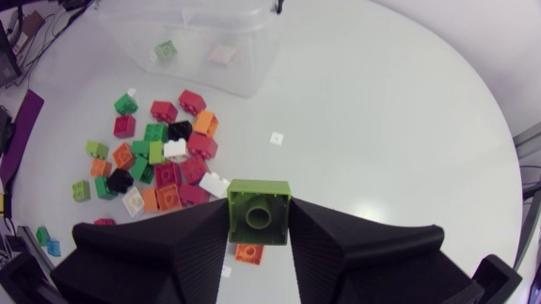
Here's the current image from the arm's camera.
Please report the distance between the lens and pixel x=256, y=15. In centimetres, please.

14.3 cm

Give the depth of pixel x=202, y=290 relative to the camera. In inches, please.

2.3 in

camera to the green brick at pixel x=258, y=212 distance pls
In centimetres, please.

10.3 cm

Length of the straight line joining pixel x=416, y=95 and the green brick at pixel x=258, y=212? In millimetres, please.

382 mm

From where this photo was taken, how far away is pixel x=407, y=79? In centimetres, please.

33.5 cm

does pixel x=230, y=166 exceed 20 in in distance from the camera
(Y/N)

N

